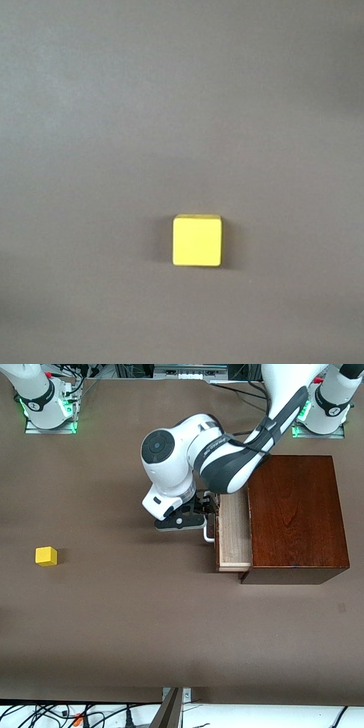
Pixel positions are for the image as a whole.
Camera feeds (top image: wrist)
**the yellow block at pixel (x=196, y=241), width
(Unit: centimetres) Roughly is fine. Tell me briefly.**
Roughly 5 cm.

